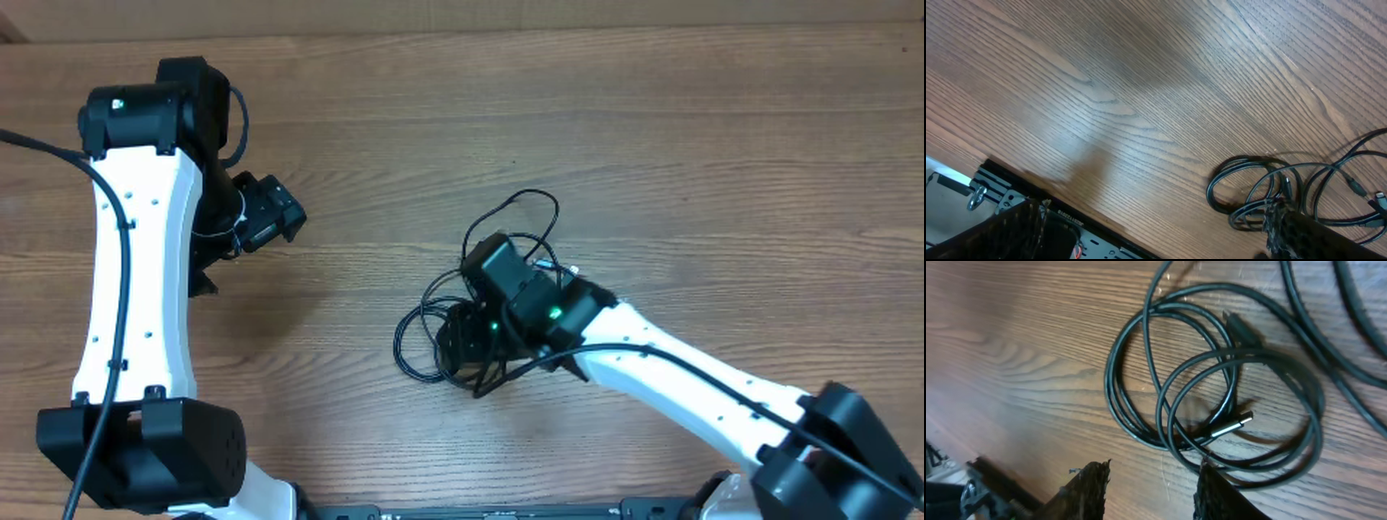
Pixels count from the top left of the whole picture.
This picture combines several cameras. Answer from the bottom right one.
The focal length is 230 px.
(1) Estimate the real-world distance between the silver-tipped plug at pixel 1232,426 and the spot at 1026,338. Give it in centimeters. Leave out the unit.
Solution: 23
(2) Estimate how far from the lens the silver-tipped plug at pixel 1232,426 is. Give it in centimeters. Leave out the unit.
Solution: 15
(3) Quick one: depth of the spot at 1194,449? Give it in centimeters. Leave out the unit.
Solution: 17
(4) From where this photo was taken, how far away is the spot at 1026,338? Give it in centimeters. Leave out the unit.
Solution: 25
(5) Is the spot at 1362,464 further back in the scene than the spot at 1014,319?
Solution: Nope
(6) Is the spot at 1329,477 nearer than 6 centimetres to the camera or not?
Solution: Nope
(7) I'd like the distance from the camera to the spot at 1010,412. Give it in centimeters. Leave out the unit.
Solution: 30
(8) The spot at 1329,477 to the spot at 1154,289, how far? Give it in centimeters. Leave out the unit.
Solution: 16
